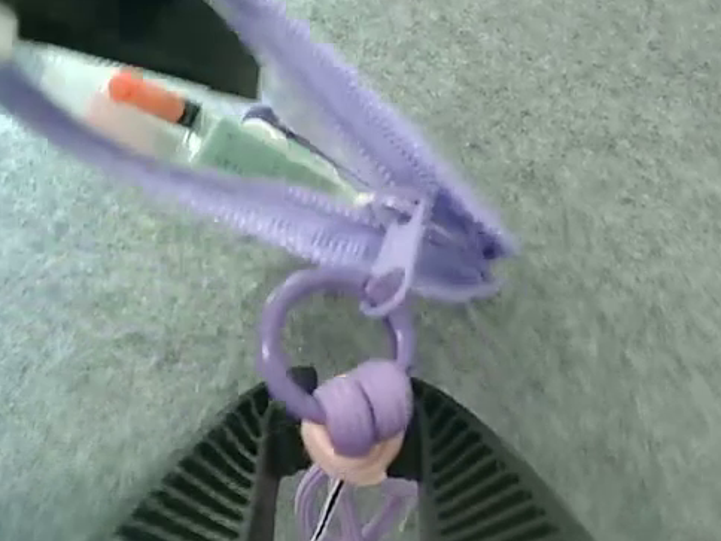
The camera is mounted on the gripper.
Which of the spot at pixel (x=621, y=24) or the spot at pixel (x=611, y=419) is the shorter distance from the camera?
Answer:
the spot at pixel (x=611, y=419)
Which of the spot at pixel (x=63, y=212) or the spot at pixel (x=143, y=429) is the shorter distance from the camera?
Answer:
the spot at pixel (x=143, y=429)
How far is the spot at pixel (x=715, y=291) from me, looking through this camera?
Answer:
about 31.0 centimetres
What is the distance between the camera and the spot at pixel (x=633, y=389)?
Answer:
about 29.3 centimetres
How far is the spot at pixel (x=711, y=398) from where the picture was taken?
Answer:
about 29.1 centimetres
